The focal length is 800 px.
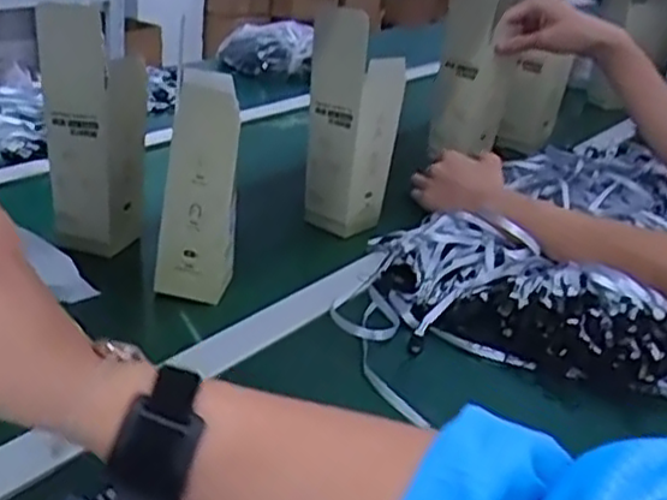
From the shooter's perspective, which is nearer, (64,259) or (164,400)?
(164,400)

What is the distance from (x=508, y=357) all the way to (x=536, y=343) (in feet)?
0.09

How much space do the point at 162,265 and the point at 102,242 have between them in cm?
10.1

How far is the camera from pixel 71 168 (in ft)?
2.44

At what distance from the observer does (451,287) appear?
0.73 m

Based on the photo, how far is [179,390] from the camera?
363 millimetres

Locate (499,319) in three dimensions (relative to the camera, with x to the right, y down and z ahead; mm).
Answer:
(142, 60, 701)

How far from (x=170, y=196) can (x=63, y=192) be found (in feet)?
0.47

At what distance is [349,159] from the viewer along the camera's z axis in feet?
2.74

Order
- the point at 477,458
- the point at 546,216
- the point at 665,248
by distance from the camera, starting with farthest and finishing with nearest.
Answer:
the point at 546,216 > the point at 665,248 > the point at 477,458

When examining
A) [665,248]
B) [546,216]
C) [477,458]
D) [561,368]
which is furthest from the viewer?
[546,216]

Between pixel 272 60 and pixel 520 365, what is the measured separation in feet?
3.27

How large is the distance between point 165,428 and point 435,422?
0.28 metres

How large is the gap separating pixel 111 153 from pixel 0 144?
1.133 ft

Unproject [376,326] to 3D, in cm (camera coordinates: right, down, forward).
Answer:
(3.7, 6.5, 68.7)

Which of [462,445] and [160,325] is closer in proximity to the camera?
[462,445]

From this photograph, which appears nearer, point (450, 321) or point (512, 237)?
point (450, 321)

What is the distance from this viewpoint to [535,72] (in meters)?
1.16

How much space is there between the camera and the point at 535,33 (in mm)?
981

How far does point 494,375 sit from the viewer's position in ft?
2.10

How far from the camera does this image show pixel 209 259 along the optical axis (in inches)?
27.18

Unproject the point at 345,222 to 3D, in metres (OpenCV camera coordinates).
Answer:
(0.013, -0.029, 0.875)

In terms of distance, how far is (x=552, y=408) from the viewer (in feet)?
2.04
